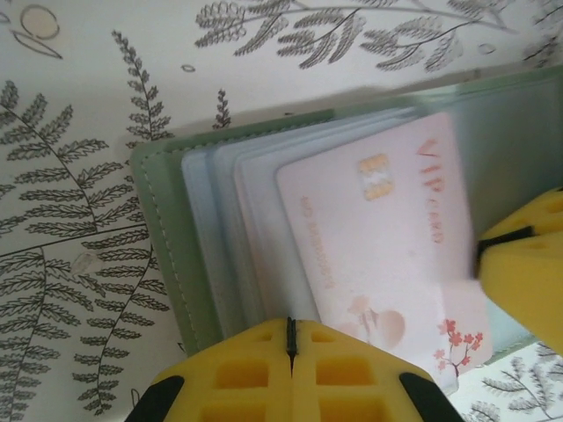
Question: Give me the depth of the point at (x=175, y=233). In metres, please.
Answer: Close to 0.09 metres.

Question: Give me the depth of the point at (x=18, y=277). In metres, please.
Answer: Close to 0.08 metres.

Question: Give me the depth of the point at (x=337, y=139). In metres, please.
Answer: Close to 0.09 metres.

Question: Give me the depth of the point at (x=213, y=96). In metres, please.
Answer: Close to 0.09 metres.

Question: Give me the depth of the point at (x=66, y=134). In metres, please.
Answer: Close to 0.08 metres.

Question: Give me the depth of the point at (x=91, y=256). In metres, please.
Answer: Close to 0.09 metres.

